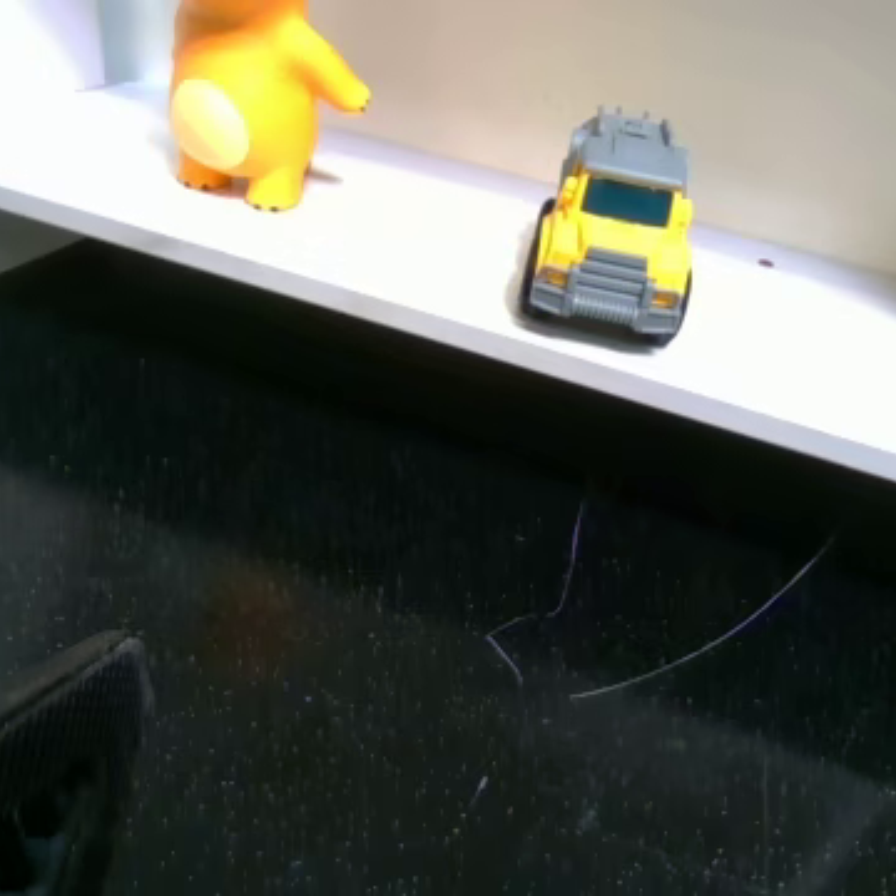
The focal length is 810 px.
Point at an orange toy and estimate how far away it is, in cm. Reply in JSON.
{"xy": [257, 60], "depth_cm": 34.0}
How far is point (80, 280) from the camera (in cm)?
48.6
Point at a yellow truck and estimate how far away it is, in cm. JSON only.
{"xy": [611, 250], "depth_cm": 28.7}
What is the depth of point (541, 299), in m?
0.30
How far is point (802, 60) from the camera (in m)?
0.40
